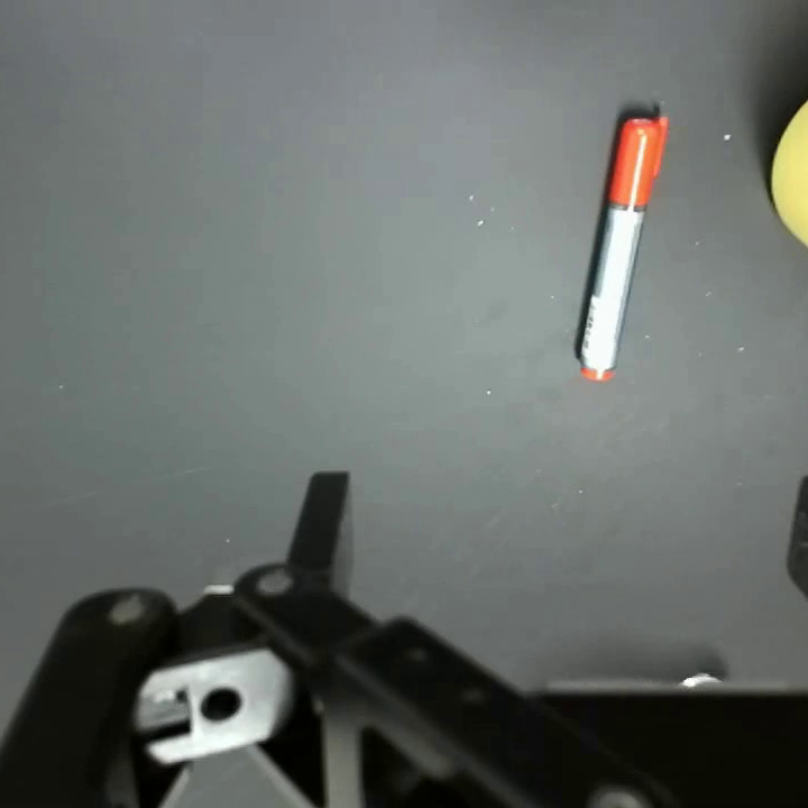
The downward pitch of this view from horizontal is 59 degrees.
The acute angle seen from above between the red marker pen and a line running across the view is 85 degrees.
